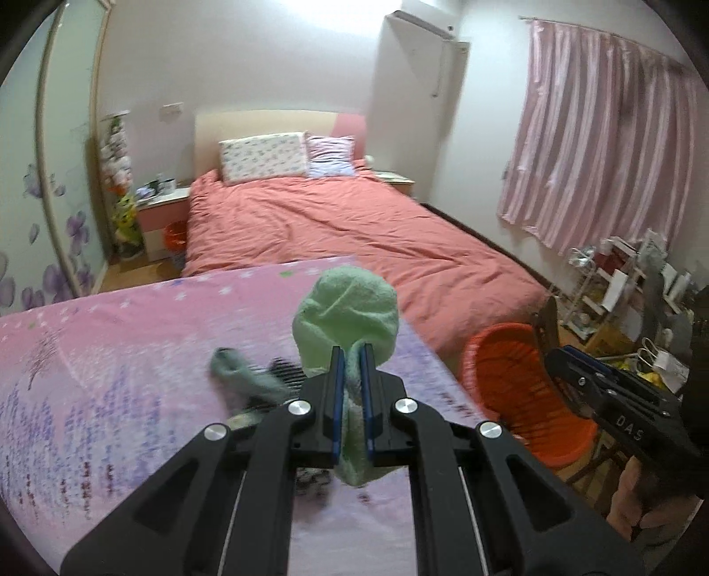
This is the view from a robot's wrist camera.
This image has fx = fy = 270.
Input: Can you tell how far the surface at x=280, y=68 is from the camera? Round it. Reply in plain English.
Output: Seen from the camera, the surface at x=280, y=68 lies at a depth of 152cm.
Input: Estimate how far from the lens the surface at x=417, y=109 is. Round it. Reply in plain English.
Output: From where the picture was taken, the surface at x=417, y=109 is about 228cm away.
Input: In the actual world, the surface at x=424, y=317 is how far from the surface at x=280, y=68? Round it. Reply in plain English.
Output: distance from the surface at x=424, y=317 to the surface at x=280, y=68 is roughly 206cm
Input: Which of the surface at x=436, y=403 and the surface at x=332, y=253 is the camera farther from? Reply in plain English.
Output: Between the surface at x=436, y=403 and the surface at x=332, y=253, the object deeper in the scene is the surface at x=332, y=253.
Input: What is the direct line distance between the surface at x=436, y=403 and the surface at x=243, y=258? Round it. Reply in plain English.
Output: The straight-line distance between the surface at x=436, y=403 and the surface at x=243, y=258 is 86cm.
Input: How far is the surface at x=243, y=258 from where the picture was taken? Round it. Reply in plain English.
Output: The distance from the camera to the surface at x=243, y=258 is 93cm.
